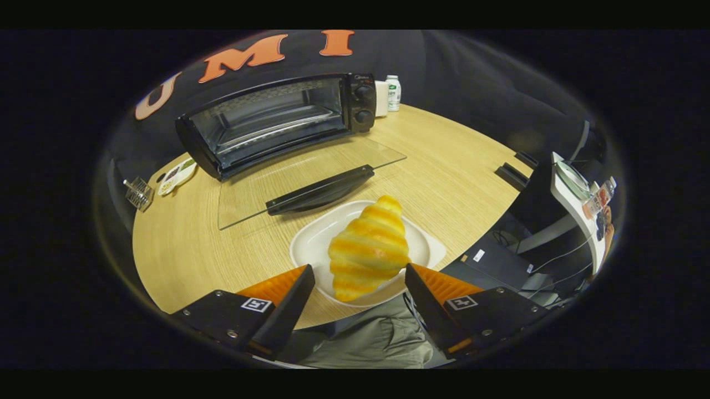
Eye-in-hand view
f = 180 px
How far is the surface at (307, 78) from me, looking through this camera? It's about 23.9 cm away.
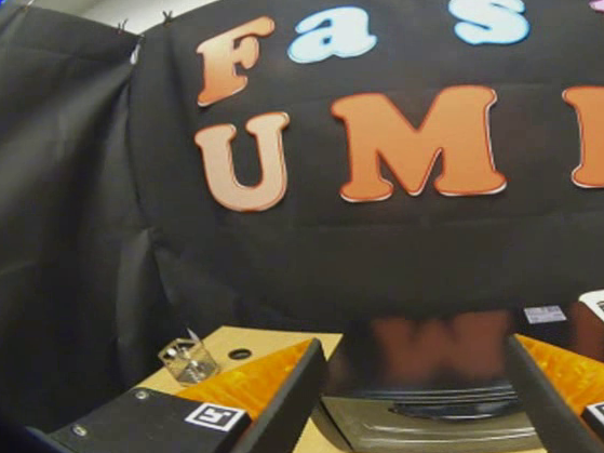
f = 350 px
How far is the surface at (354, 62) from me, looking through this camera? It's about 77.3 cm away.
